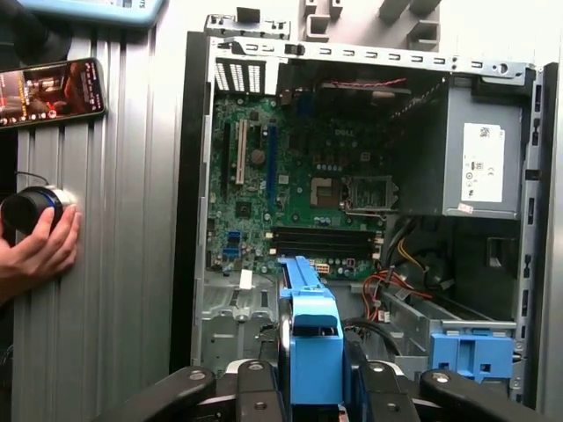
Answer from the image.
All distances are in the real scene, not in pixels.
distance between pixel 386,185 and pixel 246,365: 39.1 centimeters
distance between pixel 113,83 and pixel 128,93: 2.5 centimeters
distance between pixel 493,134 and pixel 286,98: 24.4 centimeters
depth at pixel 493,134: 34.6 centimeters
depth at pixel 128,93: 47.9 centimeters
